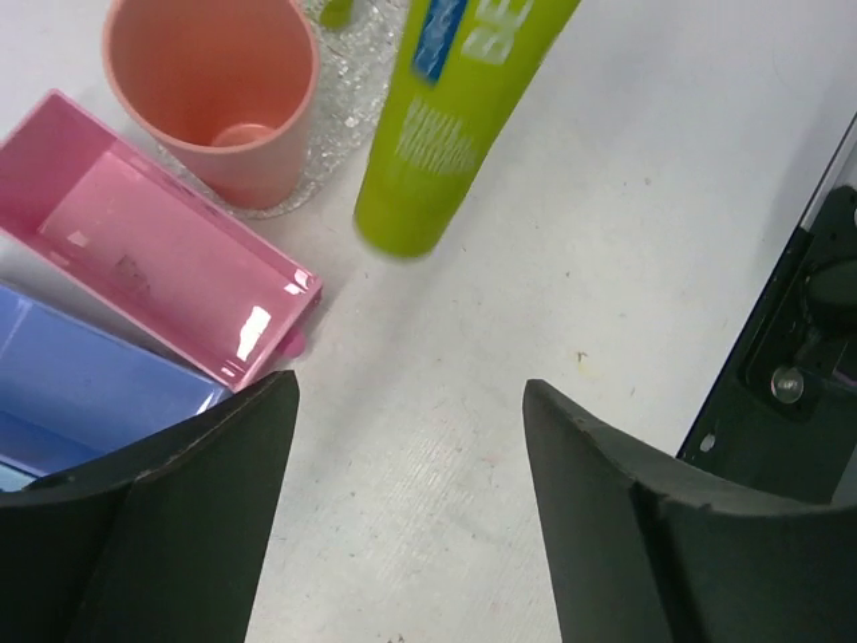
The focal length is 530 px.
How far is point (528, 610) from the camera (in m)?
0.37
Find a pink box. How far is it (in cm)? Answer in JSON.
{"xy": [147, 244], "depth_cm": 32.9}
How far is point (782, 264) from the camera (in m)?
0.42
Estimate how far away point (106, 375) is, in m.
0.32
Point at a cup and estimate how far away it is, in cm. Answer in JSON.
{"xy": [216, 74], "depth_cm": 29.2}
